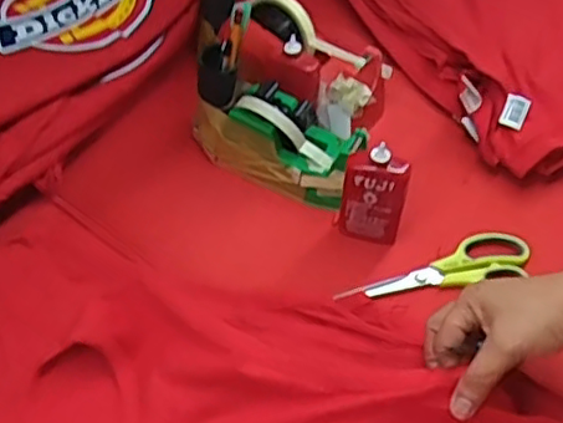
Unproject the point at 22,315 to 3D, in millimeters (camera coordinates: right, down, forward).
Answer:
(-226, 91, 633)

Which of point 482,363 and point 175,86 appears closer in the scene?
point 482,363

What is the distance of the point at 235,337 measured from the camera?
59.8 centimetres

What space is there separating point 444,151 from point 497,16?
1.799ft

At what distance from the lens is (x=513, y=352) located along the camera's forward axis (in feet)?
1.698

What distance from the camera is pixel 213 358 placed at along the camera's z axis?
0.577m

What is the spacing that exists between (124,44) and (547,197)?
47.1 centimetres

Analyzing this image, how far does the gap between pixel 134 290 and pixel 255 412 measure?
0.138 metres

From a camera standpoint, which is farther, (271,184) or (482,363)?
(271,184)

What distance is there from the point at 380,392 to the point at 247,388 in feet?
0.336

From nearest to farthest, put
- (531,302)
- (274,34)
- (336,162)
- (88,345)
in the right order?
1. (531,302)
2. (88,345)
3. (336,162)
4. (274,34)

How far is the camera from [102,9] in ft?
2.654

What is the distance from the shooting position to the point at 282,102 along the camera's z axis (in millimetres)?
733

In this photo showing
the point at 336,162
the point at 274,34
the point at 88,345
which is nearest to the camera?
the point at 88,345

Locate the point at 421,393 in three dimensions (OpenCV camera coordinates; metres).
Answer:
(0.105, 0.136, 0.552)

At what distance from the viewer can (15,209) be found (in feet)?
2.345

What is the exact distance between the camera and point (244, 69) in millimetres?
780

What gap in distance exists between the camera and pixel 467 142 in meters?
0.780

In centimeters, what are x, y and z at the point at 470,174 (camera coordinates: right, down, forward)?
(19.9, -3.9, 77.9)

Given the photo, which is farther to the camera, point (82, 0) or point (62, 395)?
point (82, 0)

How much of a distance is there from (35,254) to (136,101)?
8.35 inches

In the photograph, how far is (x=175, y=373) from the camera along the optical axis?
57.9 cm

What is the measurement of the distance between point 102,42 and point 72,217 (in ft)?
0.614
